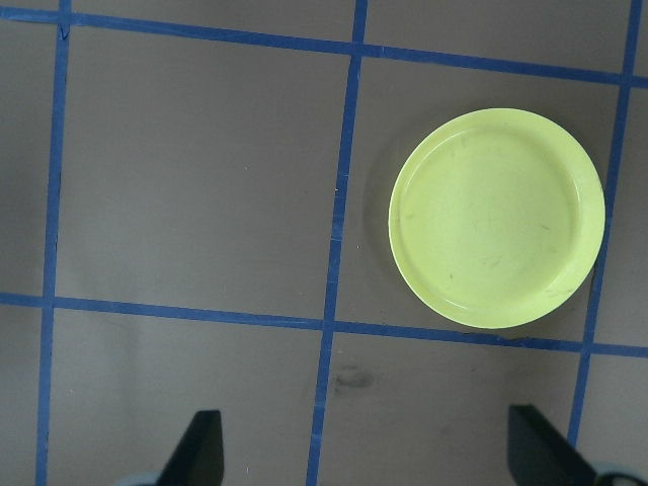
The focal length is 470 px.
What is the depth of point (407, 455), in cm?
42.8
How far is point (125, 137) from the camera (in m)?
0.390
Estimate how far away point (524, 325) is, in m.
0.419
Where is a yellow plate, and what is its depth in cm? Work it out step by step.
Pixel: (498, 218)
Edges: (496, 108), (496, 328)
Apparent size = 328 - 108 = 220 px
True size ≈ 18.5 cm
Distance = focal length * true size / apparent size = 470 * 18.5 / 220 = 39.5 cm
